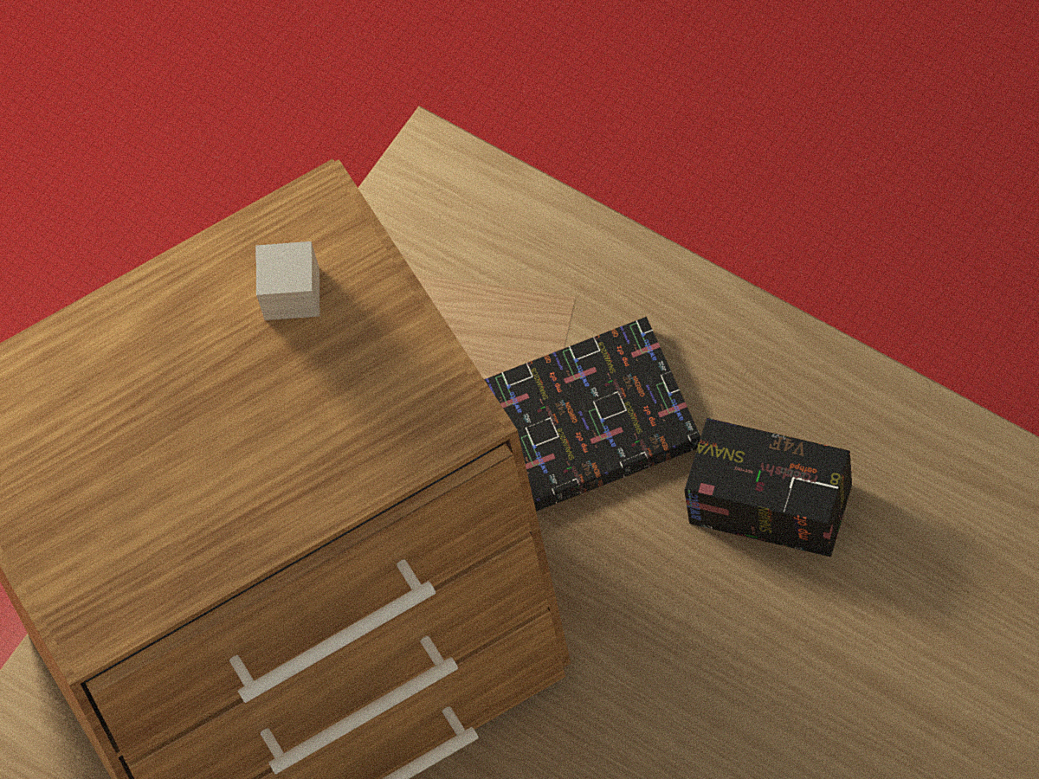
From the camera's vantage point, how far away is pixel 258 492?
3.098m

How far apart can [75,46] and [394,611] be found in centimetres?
158.1

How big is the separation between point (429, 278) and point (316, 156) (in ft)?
2.658

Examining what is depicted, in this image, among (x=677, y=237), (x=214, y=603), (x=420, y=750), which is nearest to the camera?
(x=214, y=603)

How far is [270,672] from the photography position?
3114 mm

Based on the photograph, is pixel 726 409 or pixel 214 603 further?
pixel 726 409

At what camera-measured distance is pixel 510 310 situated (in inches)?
144.22

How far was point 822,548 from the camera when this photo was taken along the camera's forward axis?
11.541 ft

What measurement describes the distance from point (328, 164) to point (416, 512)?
301mm

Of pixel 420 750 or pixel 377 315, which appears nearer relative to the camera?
pixel 377 315

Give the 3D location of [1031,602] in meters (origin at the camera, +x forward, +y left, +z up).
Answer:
(3.494, -0.430, -0.179)

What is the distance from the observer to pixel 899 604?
3.506 metres

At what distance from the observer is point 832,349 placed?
3.616 meters

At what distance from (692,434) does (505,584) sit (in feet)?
1.149

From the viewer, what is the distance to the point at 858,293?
4333 mm

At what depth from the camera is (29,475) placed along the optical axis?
312.2 cm

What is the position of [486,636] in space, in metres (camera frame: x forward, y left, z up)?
(3.342, 0.027, -0.198)
